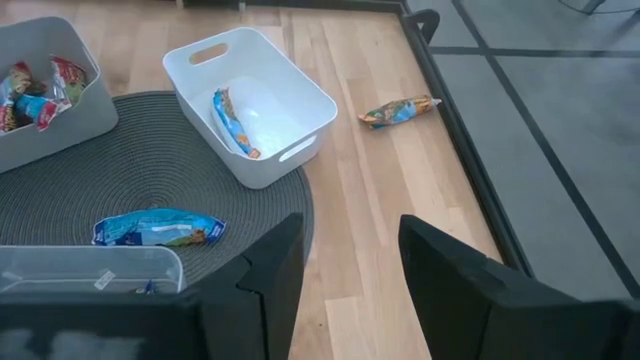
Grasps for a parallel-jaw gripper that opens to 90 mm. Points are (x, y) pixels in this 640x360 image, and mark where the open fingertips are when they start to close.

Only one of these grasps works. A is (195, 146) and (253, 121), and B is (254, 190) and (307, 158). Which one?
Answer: A

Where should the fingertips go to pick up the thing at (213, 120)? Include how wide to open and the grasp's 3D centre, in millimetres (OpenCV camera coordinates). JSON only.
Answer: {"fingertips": [[196, 144], [241, 114]], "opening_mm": 77, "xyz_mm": [-137, -67, 441]}

